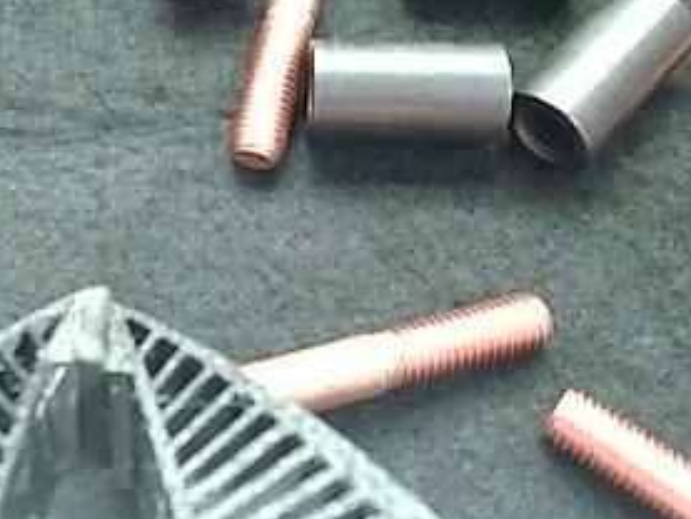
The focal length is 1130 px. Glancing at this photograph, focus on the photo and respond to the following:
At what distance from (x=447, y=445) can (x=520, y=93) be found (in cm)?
6.0

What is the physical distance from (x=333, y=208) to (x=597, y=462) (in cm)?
5.7

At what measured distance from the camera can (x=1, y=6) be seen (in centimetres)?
20.0

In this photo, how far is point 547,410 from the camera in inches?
7.44

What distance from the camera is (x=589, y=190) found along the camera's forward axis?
8.09 inches

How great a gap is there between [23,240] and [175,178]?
0.028 m

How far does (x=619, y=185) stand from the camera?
0.679 feet

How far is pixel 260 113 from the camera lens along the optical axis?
19.4 cm

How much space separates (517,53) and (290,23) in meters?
0.044

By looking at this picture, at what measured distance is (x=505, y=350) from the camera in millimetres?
187

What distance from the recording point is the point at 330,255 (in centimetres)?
19.3

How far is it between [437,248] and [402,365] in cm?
2.5

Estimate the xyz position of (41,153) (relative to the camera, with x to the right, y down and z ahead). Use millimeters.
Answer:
(-52, -18, 191)

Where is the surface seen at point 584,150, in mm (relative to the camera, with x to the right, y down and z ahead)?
(40, -18, 196)

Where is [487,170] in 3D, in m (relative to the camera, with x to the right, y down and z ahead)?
(0.025, -0.016, 0.204)

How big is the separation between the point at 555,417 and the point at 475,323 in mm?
18

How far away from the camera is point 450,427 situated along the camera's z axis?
185mm

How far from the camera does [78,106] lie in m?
0.195
